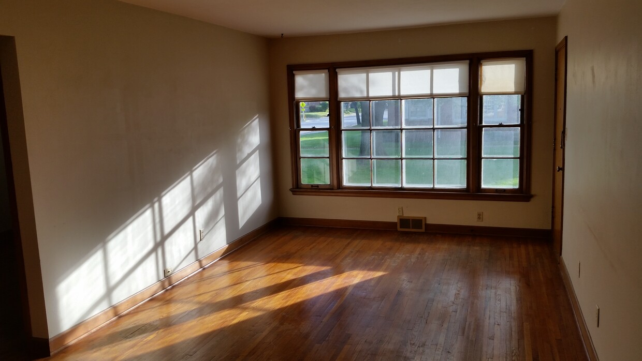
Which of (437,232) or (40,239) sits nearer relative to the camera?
(40,239)

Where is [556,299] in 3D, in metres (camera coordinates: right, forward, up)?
(1.90, 3.96, -0.96)

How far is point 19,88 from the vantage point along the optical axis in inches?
125

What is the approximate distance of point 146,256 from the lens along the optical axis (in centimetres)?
434

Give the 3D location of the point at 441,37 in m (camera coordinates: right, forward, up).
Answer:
(1.45, 5.90, 1.72)

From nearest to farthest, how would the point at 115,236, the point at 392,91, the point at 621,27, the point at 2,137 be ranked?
the point at 621,27
the point at 2,137
the point at 115,236
the point at 392,91

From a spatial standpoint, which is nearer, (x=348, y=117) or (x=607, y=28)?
(x=607, y=28)

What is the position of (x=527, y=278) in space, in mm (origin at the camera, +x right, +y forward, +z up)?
(1884, 4477, -896)

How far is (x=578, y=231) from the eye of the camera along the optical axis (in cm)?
363

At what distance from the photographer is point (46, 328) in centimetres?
336

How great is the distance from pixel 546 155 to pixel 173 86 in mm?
4162

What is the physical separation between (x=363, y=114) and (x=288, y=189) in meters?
1.48

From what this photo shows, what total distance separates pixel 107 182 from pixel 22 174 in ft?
2.27

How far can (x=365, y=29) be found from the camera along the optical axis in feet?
19.8

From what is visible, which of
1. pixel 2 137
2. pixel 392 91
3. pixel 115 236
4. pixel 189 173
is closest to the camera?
pixel 2 137

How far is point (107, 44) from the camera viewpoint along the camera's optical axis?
12.6ft

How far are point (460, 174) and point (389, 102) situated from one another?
127 centimetres

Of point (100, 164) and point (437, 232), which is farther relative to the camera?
point (437, 232)

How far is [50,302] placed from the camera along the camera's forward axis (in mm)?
3379

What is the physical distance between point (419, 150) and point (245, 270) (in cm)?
268

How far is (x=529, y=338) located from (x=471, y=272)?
141 cm

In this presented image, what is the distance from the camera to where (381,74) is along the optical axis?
620 centimetres

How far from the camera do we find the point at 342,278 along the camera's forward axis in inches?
184
